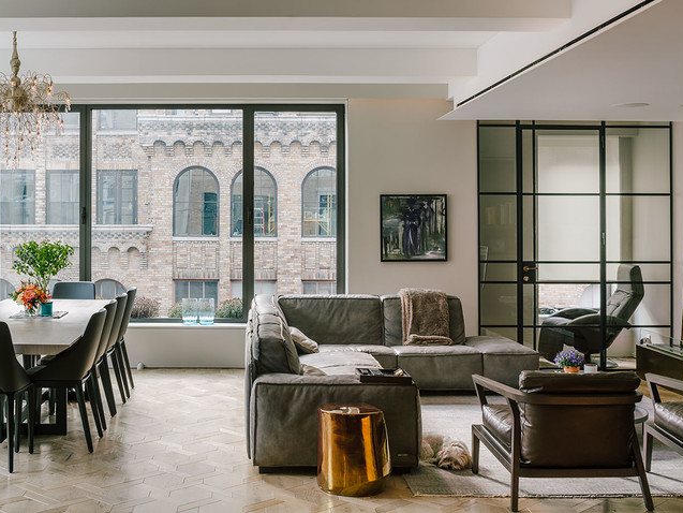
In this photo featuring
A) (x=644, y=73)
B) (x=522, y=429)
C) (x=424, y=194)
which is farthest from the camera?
(x=424, y=194)

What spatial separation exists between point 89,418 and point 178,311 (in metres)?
2.27

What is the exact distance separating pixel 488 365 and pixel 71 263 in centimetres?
449

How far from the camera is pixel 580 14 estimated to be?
4016 mm

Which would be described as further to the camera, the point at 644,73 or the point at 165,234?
the point at 165,234

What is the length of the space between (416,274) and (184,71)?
10.3 ft

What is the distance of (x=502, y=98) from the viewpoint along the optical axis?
570cm

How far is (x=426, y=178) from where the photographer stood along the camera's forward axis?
715cm

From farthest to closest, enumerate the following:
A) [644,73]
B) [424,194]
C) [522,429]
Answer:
[424,194] > [644,73] > [522,429]

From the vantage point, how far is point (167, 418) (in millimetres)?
5089

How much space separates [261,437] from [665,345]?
4365 millimetres

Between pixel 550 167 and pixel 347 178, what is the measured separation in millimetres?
2176

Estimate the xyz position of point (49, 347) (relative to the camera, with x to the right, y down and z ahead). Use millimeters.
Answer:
(-1779, 552, 3989)

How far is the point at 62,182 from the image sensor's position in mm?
7142

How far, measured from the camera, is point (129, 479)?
12.5 ft

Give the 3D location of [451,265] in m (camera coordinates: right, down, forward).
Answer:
(1.18, 0.10, 7.17)

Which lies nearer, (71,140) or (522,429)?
(522,429)

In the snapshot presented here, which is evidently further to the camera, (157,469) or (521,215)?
(521,215)

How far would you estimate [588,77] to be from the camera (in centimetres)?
479

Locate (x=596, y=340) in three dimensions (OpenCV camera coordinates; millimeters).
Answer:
(2766, 914, 7334)

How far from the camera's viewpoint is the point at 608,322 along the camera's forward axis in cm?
731

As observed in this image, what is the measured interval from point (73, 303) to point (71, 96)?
2.22 metres

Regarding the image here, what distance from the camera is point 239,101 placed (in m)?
7.20
